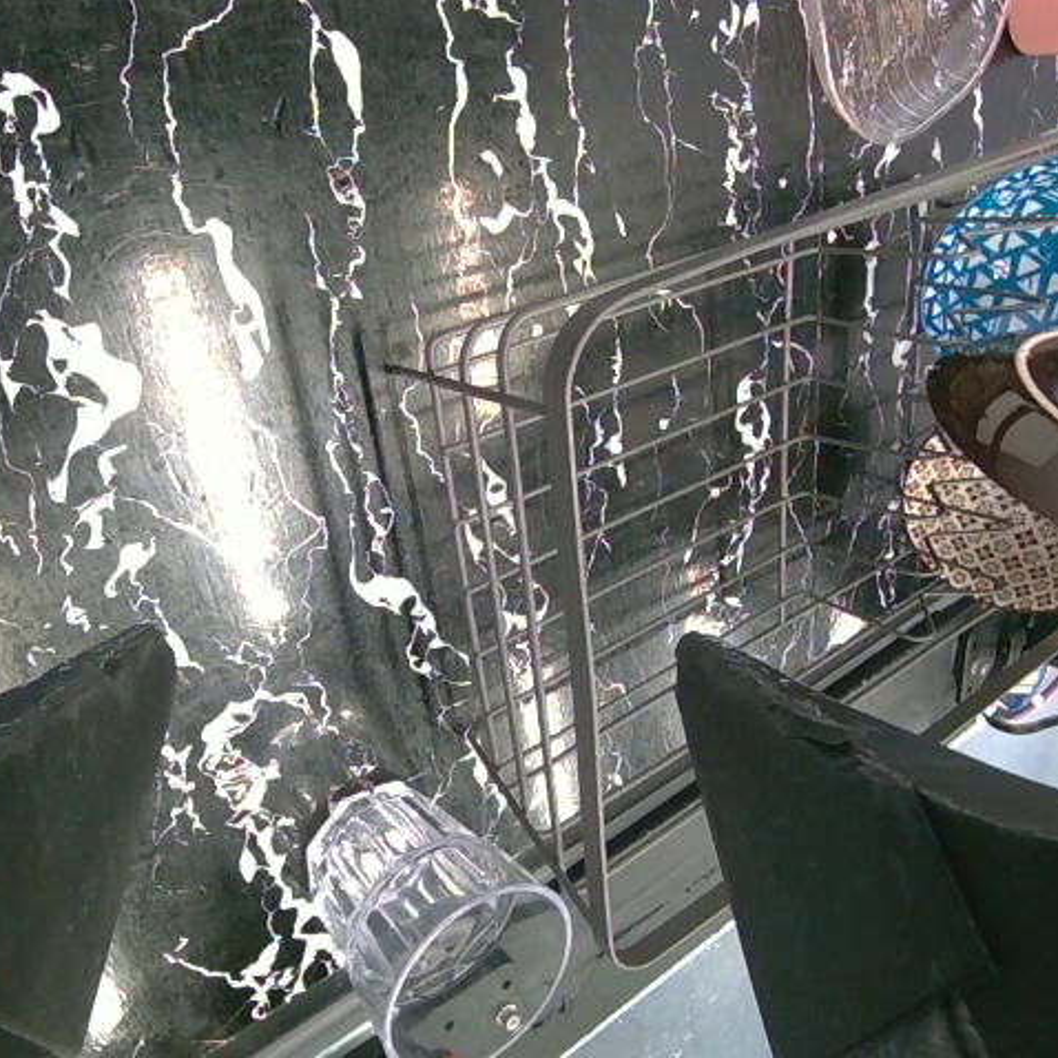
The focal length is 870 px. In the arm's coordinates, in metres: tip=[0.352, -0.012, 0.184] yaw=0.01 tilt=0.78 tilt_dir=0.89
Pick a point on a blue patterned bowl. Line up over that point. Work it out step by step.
Blue patterned bowl: at (1039, 255)
Spot straight below the gripper: (163, 464)
Gap right in the picture ≈ 0.412 m
Gap up in the picture ≈ 0.075 m
Picture right, in the arm's axes = (cos(yaw), sin(yaw)) = (cos(0.01), sin(0.01)) = (1.000, 0.010)
Picture up, in the arm's axes = (-sin(yaw), cos(yaw)) = (-0.010, 1.000)
Move = gap right * picture right + gap up * picture up = 0.412 * (1.000, 0.010) + 0.075 * (-0.010, 1.000) = (0.411, 0.079) m
New position = tip + move = (0.352, -0.012) + (0.411, 0.079) = (0.763, 0.067) m
Length of the move = sqrt(0.411^2 + 0.079^2) = 0.419 m
Lined up already (within 0.02 m)? 0.419 >= 0.02, so no
